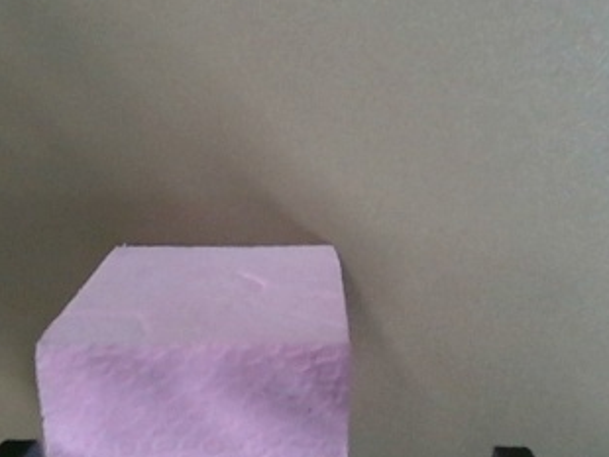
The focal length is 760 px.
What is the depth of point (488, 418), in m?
0.216
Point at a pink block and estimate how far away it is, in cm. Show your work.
Pixel: (195, 365)
Edge pixels: (44, 426), (346, 426)
Span in pixels = 346 − 44 = 302 px
True span ≈ 5.7 cm
Distance from the camera = focal length × true span ÷ span in pixels = 760 × 5.7 ÷ 302 = 14.3 cm
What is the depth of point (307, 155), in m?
0.194
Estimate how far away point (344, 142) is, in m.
0.193
